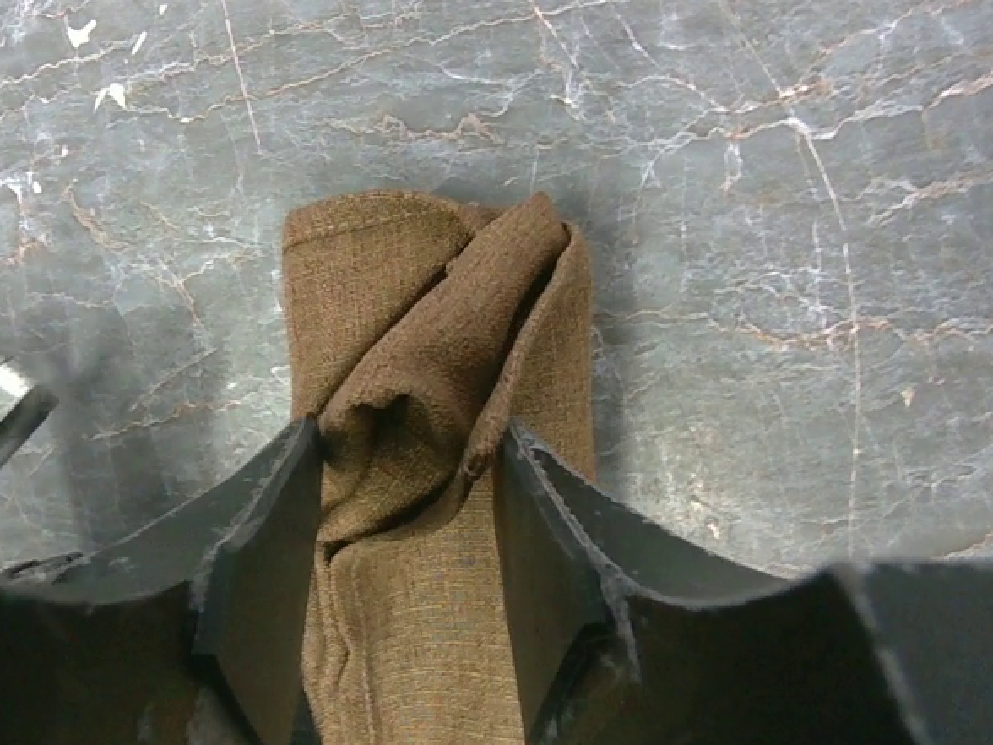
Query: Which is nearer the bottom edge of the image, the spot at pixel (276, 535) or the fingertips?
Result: The spot at pixel (276, 535).
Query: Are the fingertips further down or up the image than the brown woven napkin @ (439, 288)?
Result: Down.
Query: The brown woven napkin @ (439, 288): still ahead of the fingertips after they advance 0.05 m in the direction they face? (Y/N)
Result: N.
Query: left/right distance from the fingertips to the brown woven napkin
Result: Right: 0.008 m.
